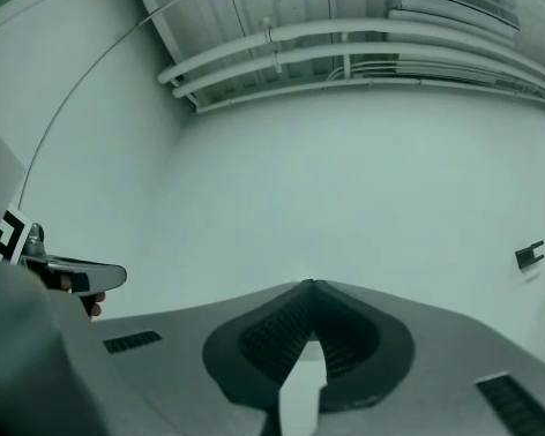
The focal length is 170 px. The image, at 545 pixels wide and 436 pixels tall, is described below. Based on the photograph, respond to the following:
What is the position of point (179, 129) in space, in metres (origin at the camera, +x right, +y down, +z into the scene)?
(-0.973, -0.845, 1.583)

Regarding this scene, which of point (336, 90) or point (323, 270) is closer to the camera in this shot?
point (323, 270)

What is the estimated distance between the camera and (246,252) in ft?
2.910

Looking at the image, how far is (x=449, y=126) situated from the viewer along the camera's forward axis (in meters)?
0.720

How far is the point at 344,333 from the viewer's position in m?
0.077

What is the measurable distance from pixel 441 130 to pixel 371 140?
556 mm

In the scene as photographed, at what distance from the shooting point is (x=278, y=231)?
2.847ft

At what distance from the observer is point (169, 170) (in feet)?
4.580

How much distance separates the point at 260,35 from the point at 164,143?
1201 millimetres

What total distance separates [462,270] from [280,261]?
2.805 feet

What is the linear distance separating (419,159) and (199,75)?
6.940 feet

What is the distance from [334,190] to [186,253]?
0.900 metres

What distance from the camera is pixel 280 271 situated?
795 mm

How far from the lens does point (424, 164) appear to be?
28.32 inches

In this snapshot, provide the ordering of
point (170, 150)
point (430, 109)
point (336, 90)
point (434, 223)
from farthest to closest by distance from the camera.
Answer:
point (170, 150) > point (336, 90) > point (430, 109) > point (434, 223)

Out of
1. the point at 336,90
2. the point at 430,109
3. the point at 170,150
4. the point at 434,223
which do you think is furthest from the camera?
the point at 170,150

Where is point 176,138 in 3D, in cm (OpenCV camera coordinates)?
(-97.0, -72.9, 155.0)

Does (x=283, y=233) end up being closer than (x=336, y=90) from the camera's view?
Yes

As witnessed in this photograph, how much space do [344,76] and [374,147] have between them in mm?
786

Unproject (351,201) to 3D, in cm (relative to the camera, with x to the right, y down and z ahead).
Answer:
(38.8, -7.7, 79.8)

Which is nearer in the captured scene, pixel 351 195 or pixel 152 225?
pixel 351 195

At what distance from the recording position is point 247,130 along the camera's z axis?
1.263 meters

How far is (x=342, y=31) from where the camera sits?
0.740 m
